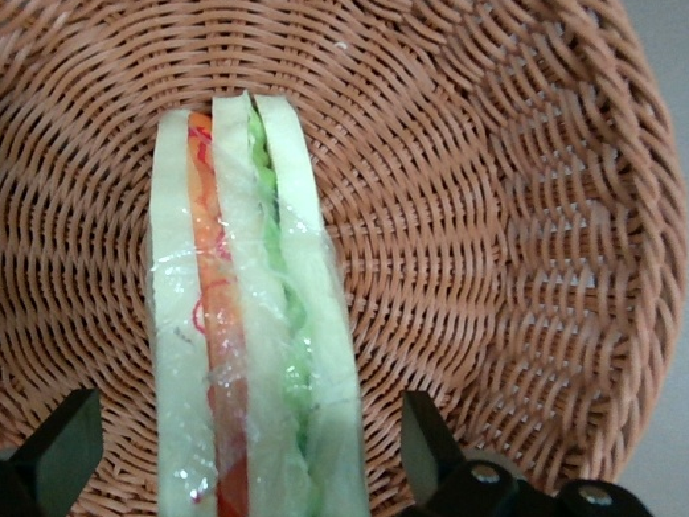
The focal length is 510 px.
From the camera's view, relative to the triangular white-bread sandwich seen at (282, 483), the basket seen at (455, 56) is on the right.
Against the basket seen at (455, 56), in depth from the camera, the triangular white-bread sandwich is closer.
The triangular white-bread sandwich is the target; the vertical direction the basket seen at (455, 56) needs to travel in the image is down.
